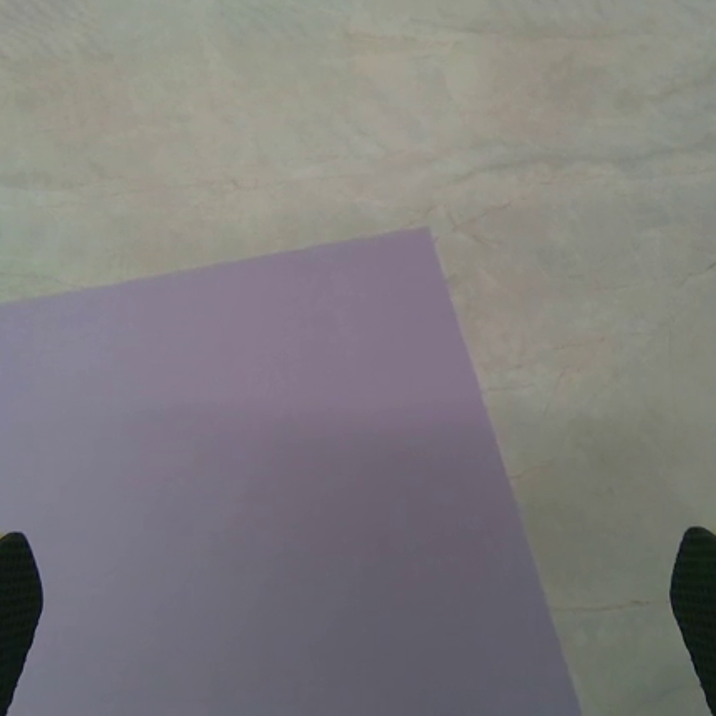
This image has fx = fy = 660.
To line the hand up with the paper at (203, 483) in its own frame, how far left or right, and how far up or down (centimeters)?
4.1 cm left; 5.0 cm down
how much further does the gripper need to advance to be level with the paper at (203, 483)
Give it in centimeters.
7.6 cm
